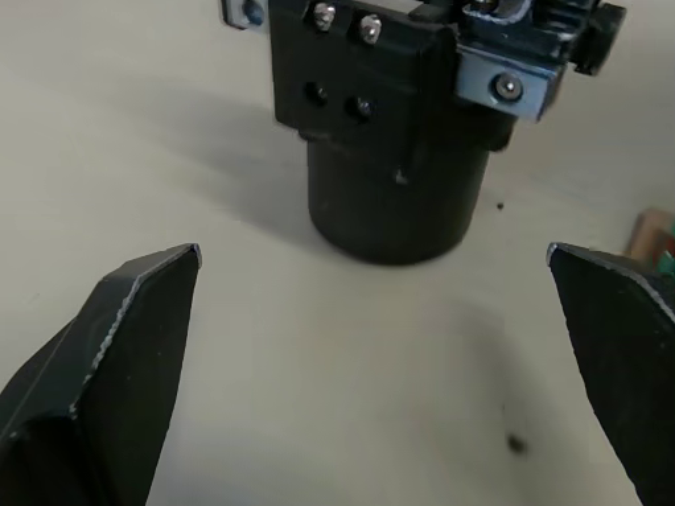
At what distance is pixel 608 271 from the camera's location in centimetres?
8.2

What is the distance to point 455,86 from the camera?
9.3 cm

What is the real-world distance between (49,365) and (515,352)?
0.10 meters

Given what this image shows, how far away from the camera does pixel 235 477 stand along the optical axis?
0.338 feet

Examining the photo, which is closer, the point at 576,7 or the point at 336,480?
the point at 576,7

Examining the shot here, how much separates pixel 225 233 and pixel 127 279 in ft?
0.23

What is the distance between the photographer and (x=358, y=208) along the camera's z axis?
0.412 feet

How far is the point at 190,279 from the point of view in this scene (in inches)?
3.87

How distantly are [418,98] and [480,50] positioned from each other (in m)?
0.01

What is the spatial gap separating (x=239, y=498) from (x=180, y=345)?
3.3 cm

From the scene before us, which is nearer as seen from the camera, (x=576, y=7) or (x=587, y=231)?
(x=576, y=7)

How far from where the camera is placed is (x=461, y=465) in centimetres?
10.5

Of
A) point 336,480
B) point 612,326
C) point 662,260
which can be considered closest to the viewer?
point 612,326

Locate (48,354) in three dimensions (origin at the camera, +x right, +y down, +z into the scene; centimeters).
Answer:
(-3.6, 1.3, 6.5)

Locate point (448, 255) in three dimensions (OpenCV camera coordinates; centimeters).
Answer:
(3.0, 0.1, 14.3)

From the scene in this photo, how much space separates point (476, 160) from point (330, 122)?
1.54 inches

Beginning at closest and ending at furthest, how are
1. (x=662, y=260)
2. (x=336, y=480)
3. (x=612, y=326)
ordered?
(x=612, y=326)
(x=336, y=480)
(x=662, y=260)

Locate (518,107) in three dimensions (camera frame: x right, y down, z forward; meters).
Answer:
(0.032, -0.025, 0.090)

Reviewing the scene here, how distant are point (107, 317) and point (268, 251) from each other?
76 mm

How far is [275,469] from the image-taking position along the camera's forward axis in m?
0.10

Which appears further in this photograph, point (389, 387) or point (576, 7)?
point (389, 387)

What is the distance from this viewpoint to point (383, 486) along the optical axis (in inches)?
4.03

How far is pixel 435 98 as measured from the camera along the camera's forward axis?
0.09 meters
